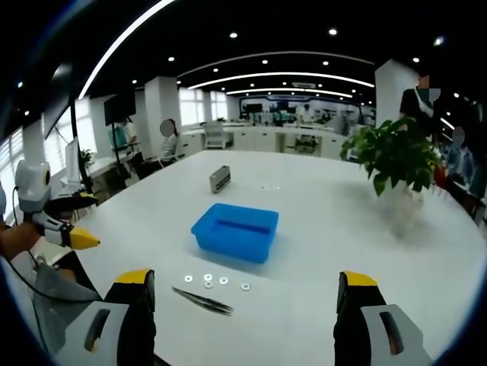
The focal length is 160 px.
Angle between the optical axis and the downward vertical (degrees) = 66 deg
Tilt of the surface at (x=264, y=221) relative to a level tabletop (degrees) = 82 deg
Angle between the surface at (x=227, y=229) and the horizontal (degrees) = 3 deg
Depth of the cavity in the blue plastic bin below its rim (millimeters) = 51 mm
